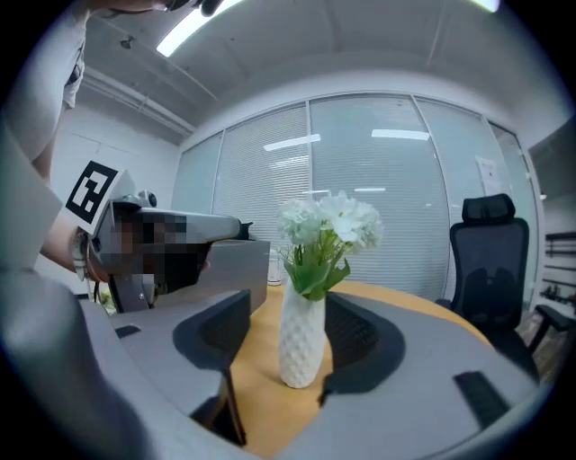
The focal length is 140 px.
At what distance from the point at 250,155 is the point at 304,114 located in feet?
2.23

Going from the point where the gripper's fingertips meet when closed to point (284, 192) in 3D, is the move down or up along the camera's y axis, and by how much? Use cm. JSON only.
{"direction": "up", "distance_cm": 33.7}

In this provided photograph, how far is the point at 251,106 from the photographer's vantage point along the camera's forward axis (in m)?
1.35

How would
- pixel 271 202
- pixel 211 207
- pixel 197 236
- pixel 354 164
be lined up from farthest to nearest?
pixel 211 207 > pixel 271 202 > pixel 354 164 > pixel 197 236

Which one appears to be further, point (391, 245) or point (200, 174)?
point (200, 174)

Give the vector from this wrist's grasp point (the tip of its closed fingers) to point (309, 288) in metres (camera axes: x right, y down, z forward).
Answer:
(0.028, 0.014, 0.031)

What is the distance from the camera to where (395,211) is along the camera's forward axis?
0.80m

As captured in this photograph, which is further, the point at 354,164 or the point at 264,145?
the point at 264,145

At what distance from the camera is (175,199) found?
1732mm

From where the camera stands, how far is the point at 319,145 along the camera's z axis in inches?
40.37

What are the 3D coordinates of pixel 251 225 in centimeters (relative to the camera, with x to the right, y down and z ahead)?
(-34.0, -0.7, 119.5)

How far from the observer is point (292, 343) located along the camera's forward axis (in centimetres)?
14.5

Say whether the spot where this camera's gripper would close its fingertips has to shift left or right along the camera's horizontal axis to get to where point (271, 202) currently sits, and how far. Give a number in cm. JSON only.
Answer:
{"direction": "left", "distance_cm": 14.7}

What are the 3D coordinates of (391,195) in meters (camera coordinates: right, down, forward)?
(0.723, -0.221, 0.813)

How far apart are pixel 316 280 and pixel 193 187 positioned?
79.32 inches

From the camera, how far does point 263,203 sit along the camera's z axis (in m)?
1.17

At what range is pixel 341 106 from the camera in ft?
3.19

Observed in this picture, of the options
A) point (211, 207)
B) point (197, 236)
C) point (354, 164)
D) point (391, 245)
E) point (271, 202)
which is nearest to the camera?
point (197, 236)

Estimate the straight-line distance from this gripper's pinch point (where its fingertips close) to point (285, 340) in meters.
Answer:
0.11

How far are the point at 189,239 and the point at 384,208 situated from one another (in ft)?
3.45

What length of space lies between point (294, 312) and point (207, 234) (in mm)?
135

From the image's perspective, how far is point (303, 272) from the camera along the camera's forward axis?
14.1cm

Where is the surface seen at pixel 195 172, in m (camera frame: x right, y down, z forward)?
(-1.287, -0.742, 1.583)

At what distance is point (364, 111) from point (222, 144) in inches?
62.48

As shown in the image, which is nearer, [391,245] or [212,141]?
[391,245]

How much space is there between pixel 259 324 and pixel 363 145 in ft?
4.16

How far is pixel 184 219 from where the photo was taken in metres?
0.10
